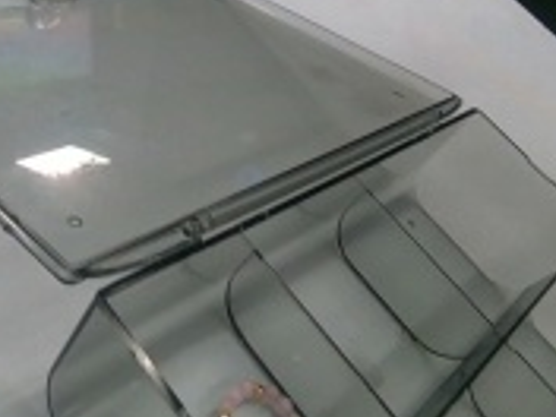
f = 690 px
In this photo, of the spot at (462, 26) and the spot at (191, 405), the more distant one is the spot at (462, 26).
The vector from the spot at (402, 254) to the spot at (336, 393) has a length of three inches.
The camera is separated from the spot at (336, 393) by eight inches.
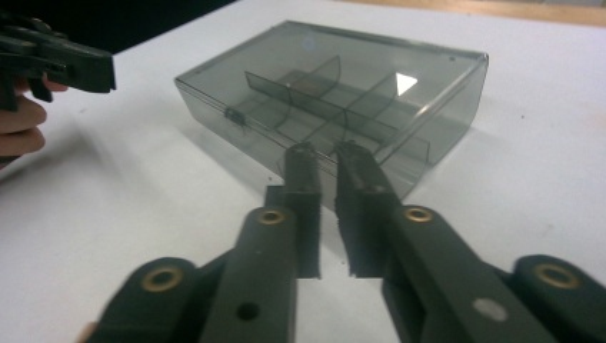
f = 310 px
In this photo, of the box at pixel (336, 93) and the spot at (69, 65), the more distant one is the box at pixel (336, 93).
The vector from the spot at (69, 65) to the box at pixel (336, 93) has a length of eight inches.
The camera is separated from the spot at (196, 23) by twenty inches.
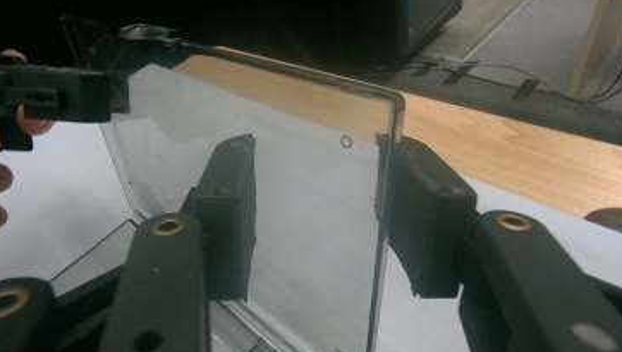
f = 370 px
In this photo, of the spot at (105, 74) and the spot at (95, 301), the more distant one is the spot at (105, 74).
The vector from the spot at (535, 43) to the spot at (380, 47) has a length of twenty-seven inches.
The camera is separated from the spot at (64, 313) by two inches.
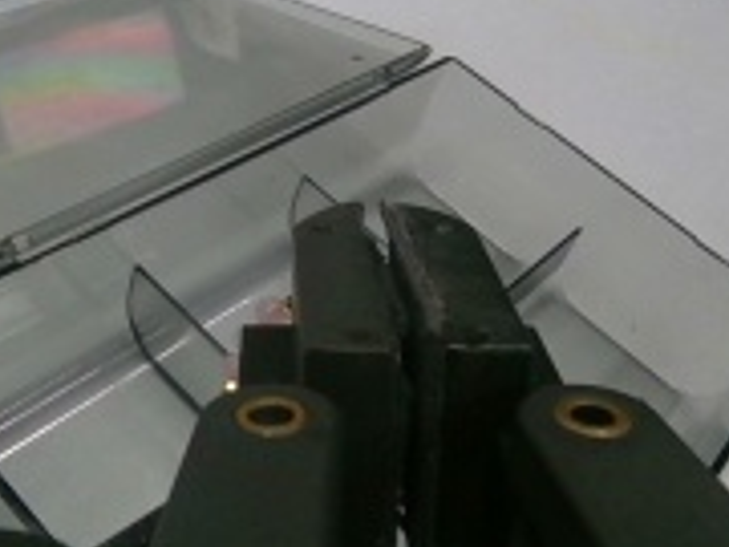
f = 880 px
In this photo, of the spot at (115, 520) and the spot at (30, 46), the more distant one is the spot at (30, 46).
The vector from the spot at (30, 46) to the box at pixel (641, 269) has a length of eight inches.
The camera is separated from the box at pixel (641, 269) by ten inches.
